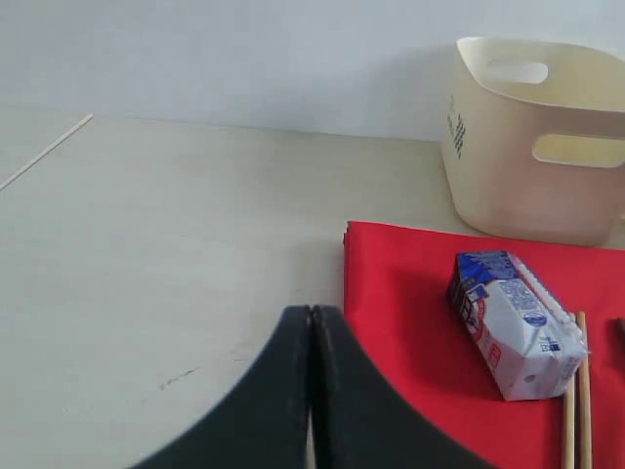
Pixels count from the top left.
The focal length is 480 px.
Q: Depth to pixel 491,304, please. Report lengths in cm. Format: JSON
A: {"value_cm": 33.4}
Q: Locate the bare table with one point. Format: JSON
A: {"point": [146, 244]}
